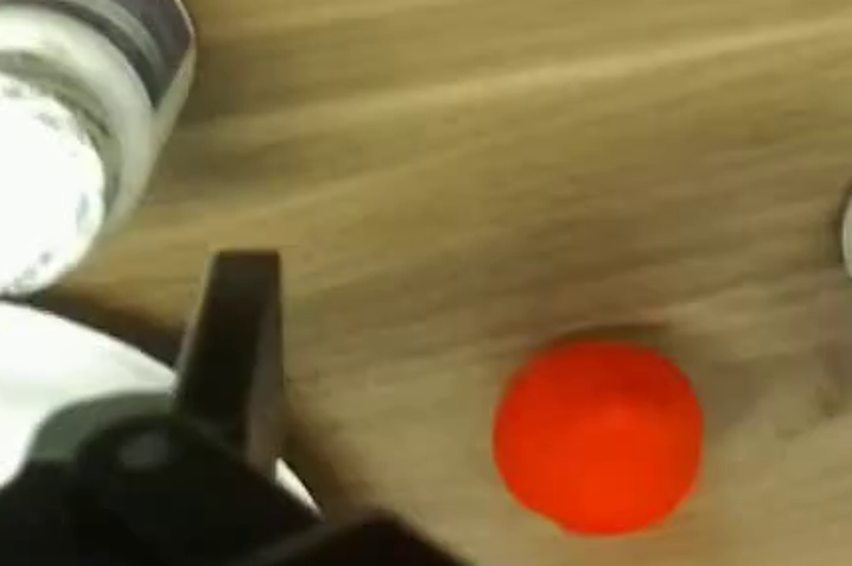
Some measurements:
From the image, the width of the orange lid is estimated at 44 millimetres.
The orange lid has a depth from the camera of 297 millimetres.
